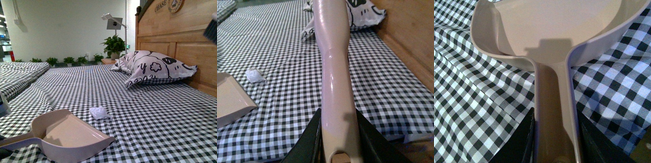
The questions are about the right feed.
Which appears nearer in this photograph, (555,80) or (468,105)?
(555,80)

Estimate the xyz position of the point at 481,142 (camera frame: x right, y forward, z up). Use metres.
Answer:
(-0.081, 0.179, -0.079)

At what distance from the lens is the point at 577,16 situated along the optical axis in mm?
187

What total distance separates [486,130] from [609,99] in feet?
0.534

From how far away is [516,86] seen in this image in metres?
0.188

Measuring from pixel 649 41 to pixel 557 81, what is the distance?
0.134 metres

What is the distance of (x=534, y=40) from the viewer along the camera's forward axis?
198 mm

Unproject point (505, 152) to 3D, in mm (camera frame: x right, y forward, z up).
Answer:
(-17, 61, -31)

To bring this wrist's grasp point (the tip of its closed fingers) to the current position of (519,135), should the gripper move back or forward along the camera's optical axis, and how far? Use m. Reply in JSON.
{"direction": "back", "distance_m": 0.031}

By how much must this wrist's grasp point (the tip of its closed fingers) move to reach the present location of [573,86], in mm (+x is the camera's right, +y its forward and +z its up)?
(29, 67, 15)

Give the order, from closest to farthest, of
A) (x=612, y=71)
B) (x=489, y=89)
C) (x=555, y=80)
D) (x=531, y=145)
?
(x=531, y=145), (x=555, y=80), (x=612, y=71), (x=489, y=89)

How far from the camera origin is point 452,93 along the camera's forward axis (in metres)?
0.231

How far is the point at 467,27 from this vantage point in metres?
0.279

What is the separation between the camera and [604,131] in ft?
0.481

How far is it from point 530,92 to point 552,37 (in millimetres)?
84

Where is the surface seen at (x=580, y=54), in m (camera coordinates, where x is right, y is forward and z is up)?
(0.036, 0.125, 0.026)

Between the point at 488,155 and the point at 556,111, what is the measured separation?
0.126 metres

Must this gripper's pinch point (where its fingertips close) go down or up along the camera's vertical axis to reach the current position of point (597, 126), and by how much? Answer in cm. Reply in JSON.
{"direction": "down", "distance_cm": 2.9}

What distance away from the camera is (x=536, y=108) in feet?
0.301

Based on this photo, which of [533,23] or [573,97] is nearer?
[573,97]

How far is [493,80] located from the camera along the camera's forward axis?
0.680 feet

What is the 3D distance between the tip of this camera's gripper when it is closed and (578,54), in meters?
0.055

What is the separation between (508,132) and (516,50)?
11.6cm

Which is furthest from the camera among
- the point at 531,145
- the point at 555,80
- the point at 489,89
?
the point at 489,89

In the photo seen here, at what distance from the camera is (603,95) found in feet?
0.515

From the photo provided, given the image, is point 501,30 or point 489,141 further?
point 501,30

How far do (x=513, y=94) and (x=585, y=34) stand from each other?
12.4 centimetres
